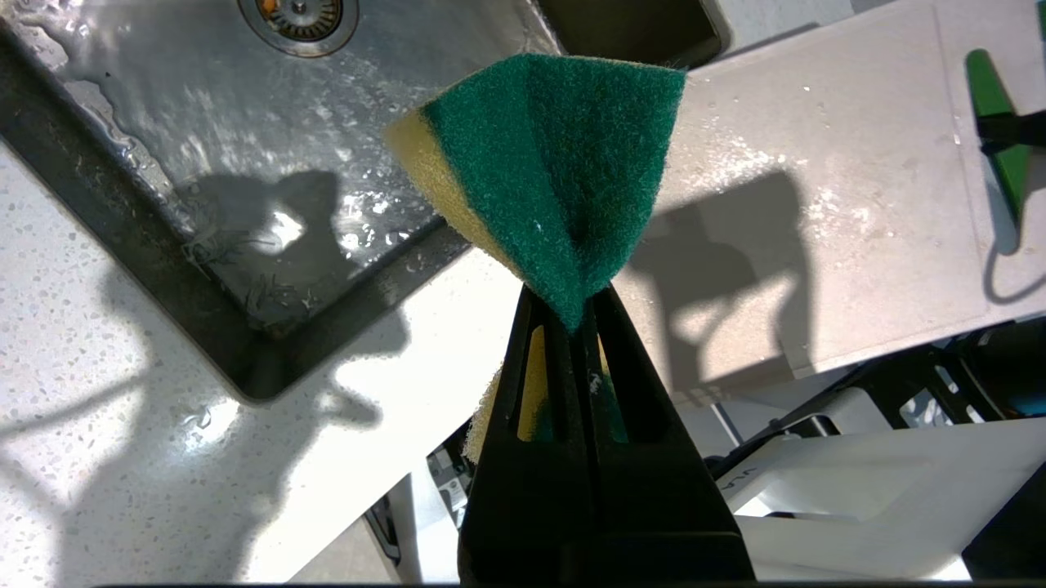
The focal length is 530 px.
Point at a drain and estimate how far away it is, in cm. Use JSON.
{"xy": [306, 27], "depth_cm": 47.5}
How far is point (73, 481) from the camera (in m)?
0.307
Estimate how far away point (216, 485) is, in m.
0.337
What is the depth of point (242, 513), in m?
0.344
